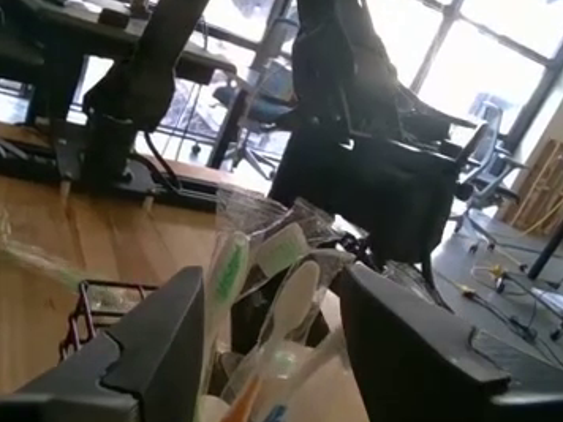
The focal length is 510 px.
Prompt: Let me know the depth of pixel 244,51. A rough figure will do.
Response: 368 cm

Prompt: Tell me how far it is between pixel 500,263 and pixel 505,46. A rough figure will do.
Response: 185 cm

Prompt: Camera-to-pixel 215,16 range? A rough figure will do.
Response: 354 cm

